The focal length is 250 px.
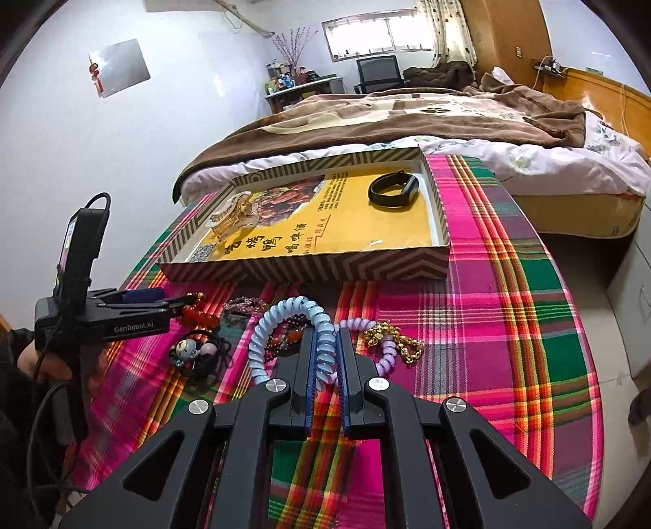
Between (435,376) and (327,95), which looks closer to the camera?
(435,376)

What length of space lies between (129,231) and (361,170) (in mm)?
1366

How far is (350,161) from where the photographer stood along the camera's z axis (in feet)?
1.166

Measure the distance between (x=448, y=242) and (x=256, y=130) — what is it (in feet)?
3.209

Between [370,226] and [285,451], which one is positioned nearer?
[285,451]

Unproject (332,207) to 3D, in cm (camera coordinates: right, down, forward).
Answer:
(1.1, -8.1, 30.0)

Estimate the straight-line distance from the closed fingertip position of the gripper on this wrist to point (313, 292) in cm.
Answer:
8.7

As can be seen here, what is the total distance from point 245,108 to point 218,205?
83.87 inches

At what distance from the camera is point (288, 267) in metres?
0.211

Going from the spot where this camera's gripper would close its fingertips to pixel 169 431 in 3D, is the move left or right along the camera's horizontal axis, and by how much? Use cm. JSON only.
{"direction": "left", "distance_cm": 4.6}

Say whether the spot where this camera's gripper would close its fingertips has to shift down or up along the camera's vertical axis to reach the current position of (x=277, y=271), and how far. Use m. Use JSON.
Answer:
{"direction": "up", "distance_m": 0.039}

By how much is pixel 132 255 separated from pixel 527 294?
5.191 ft

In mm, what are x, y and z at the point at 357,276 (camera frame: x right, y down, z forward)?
(27, 3, 204)

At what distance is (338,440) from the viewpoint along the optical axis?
0.122 meters

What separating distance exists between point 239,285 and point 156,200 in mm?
1444

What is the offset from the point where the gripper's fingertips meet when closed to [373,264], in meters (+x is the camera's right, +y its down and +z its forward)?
(0.037, -0.044, 0.060)

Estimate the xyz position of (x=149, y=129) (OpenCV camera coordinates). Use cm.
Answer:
(-108.3, -89.8, 108.2)

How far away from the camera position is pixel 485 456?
0.151 feet

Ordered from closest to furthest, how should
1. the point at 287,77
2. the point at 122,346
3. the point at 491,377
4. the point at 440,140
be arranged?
1. the point at 491,377
2. the point at 122,346
3. the point at 440,140
4. the point at 287,77

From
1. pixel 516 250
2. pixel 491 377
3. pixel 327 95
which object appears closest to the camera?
pixel 491 377

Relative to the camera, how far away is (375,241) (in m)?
0.236

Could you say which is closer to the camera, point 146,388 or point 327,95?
point 146,388

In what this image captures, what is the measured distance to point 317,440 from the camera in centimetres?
12.5

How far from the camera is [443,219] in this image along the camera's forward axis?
7.48 inches

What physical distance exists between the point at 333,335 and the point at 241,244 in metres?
0.217

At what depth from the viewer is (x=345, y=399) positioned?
0.076 metres

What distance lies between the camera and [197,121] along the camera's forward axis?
1430 mm
